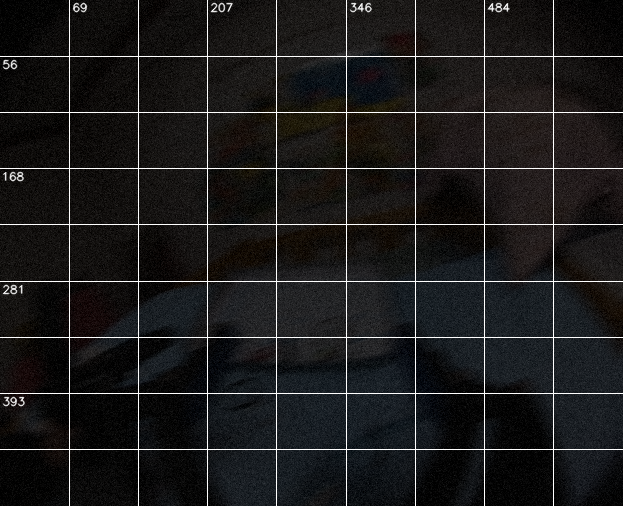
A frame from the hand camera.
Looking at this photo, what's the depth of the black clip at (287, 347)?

36.6 centimetres

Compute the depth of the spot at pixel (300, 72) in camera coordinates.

93.6 centimetres

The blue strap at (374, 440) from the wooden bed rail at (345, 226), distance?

101.2 centimetres

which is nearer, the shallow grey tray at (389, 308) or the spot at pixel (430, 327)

The spot at pixel (430, 327)

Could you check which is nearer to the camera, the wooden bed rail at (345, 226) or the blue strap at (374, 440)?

The blue strap

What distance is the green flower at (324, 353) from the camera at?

32.7 centimetres

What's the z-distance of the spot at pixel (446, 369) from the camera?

7.2 centimetres

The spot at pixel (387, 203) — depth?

108.9 centimetres

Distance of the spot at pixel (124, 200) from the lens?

158.4 centimetres

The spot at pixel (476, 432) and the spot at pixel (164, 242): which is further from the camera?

The spot at pixel (164, 242)

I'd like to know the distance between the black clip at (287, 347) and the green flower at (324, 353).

6.9 centimetres

